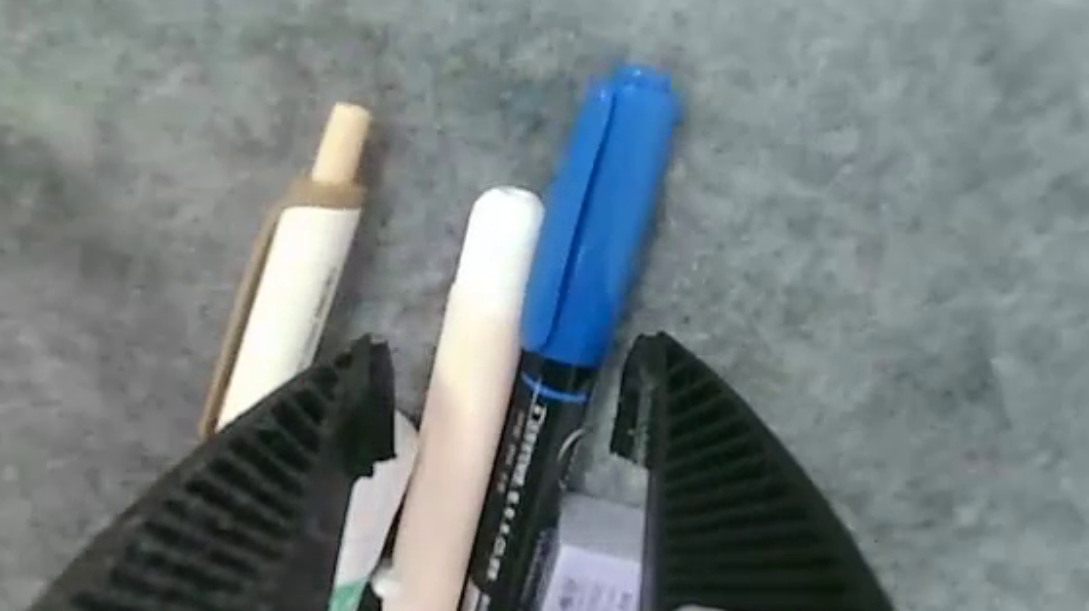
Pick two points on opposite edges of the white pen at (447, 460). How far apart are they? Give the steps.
Physical size ≈ 1.1 cm
Edges: (417, 453), (490, 472)
Apparent size = √((490 - 417)² + (472 - 453)²) = 75 px
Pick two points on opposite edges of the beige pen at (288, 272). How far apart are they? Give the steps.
Physical size ≈ 1.3 cm
Edges: (249, 259), (336, 288)
Apparent size = √((336 - 249)² + (288 - 259)²) = 92 px
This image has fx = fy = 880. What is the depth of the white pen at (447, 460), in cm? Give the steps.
Distance = focal length × physical size / apparent size = 880 × 1.1 / 75 = 12.9 cm
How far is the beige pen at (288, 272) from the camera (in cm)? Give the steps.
Distance = focal length × physical size / apparent size = 880 × 1.3 / 92 = 12.4 cm
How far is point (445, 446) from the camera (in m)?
0.13
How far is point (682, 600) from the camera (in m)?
0.08
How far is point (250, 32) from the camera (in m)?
0.12
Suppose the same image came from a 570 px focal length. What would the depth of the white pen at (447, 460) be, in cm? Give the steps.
Distance = focal length × physical size / apparent size = 570 × 1.1 / 75 = 8.4 cm
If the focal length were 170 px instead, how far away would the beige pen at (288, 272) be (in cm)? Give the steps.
Distance = focal length × physical size / apparent size = 170 × 1.3 / 92 = 2.4 cm
